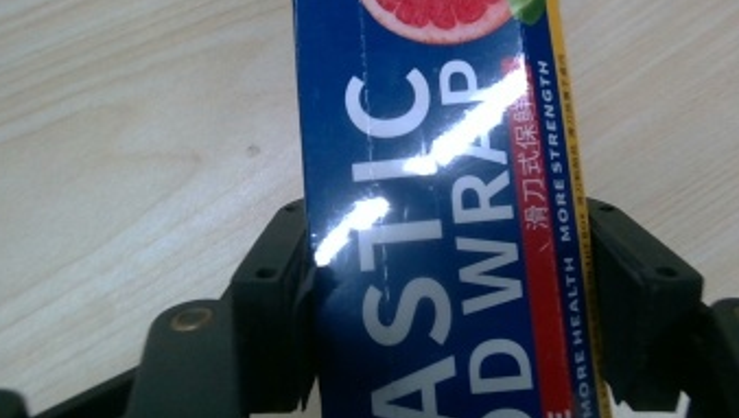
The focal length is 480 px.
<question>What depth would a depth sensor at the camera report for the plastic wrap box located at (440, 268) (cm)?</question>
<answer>7.0cm.</answer>
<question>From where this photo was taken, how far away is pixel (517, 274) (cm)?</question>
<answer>6.9cm.</answer>
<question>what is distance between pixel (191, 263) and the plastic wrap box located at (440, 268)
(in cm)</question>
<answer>8.3cm.</answer>
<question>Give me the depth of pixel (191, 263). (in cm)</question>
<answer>12.9cm.</answer>
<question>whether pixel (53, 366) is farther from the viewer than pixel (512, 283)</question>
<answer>Yes.</answer>
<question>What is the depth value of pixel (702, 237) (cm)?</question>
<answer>13.9cm.</answer>
